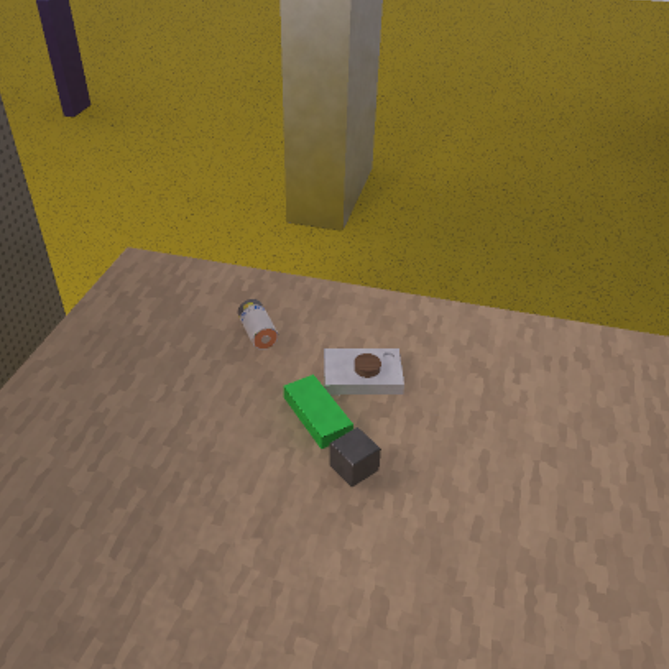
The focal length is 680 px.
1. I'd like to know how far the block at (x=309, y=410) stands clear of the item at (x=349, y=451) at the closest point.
1.7 centimetres.
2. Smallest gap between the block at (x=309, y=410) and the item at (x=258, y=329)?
8.2 centimetres.
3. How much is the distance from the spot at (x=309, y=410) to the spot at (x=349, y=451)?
8.1 centimetres.
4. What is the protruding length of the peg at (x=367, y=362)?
1.0 centimetres.
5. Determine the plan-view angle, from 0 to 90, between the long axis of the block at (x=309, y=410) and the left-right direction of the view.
60°.
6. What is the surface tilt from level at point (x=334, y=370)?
1°.
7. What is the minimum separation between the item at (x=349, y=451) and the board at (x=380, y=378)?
7.9 centimetres.
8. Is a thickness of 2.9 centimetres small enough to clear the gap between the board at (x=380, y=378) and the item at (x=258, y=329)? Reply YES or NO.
YES.
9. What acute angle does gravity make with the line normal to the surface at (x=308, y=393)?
0°.
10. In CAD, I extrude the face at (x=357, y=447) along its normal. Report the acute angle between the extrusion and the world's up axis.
0°.
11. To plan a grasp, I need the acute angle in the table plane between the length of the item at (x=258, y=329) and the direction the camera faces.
24°.
